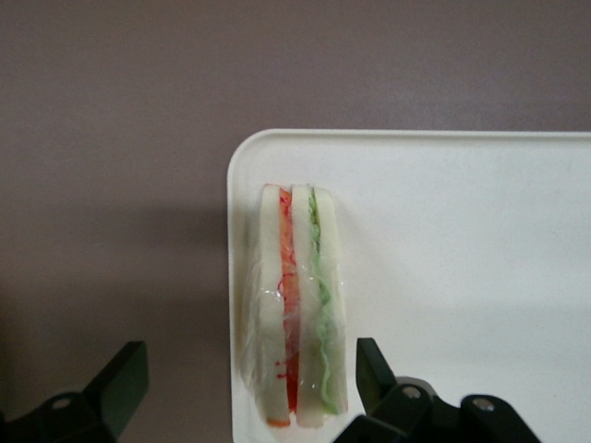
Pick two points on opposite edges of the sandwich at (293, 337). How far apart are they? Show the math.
Actual size ~ 14.3 cm
Opposite edges: (290, 190), (295, 420)
Size in pixels = sqrt((295 - 290)**2 + (420 - 190)**2) = 230 px
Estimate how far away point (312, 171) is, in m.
0.254
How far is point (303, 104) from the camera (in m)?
0.250
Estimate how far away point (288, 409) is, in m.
0.190
